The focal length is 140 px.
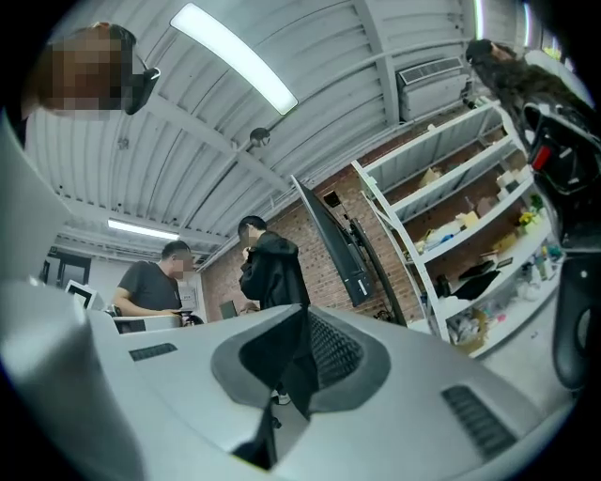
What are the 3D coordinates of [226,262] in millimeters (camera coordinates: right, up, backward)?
(-1719, -598, -3038)

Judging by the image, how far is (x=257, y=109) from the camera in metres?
1.197

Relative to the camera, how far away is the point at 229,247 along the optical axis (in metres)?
2.974

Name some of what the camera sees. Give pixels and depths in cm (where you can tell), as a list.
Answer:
- black coat [270, 268]: 71.8 cm
- white shelf [457, 240]

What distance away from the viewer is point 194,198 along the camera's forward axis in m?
1.941

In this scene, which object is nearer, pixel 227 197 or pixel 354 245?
pixel 354 245

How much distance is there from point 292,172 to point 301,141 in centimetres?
55.6

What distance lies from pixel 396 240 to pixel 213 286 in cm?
398.9

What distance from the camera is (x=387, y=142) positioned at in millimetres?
1648

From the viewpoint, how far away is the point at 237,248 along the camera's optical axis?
2.908 m

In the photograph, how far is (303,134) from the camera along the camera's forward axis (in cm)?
165.7

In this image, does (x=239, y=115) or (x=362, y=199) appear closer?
(x=239, y=115)

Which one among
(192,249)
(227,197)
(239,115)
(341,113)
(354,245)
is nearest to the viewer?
(354,245)

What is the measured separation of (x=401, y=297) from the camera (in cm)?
126.8

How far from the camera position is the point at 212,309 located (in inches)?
122.55

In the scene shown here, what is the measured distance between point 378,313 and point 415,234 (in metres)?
0.961

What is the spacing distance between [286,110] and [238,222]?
2407mm

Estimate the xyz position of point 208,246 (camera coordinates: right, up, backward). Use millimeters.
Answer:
(-2460, -260, -3356)
